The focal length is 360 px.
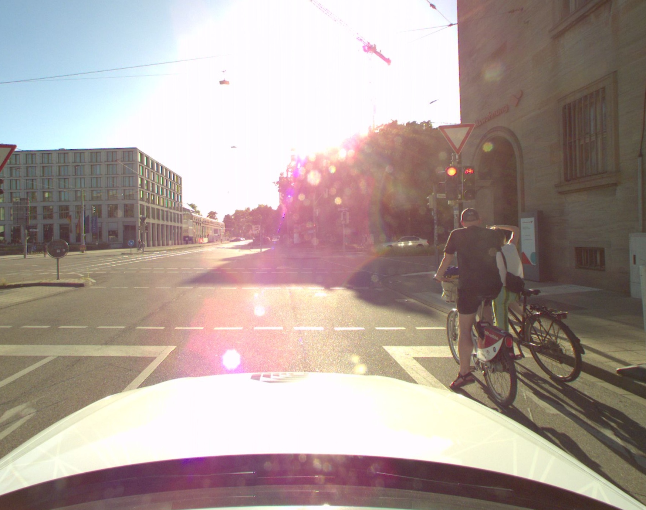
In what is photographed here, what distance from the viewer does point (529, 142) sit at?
11381mm

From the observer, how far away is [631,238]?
817cm

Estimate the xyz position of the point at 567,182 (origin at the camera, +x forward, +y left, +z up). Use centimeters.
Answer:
(992, -605, 184)

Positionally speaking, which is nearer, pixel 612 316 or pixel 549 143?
pixel 612 316

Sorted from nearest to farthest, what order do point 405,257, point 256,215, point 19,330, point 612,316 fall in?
point 19,330, point 612,316, point 405,257, point 256,215

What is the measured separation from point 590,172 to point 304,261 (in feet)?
49.4

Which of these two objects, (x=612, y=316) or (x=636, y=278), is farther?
(x=612, y=316)

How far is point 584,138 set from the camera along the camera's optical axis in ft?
30.9

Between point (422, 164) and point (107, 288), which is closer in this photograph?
point (107, 288)

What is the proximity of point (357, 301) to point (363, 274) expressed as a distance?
6.63 meters

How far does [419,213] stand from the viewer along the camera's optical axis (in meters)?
44.0

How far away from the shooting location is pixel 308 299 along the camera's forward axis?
9337mm

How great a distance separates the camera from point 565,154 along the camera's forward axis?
10058mm

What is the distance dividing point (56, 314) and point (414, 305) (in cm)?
782

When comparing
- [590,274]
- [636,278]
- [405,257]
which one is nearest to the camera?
[636,278]

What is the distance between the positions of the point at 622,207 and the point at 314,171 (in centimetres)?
3856

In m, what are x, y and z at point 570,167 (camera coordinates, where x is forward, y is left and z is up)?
(10.02, -6.18, 2.24)

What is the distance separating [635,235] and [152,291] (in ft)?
37.6

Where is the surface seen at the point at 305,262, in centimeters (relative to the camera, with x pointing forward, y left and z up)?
(2106, 122, -45)

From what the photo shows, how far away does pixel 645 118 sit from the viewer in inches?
318

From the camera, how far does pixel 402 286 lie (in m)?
11.7

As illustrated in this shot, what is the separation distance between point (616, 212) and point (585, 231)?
907 mm

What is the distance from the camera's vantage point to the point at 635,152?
8346mm
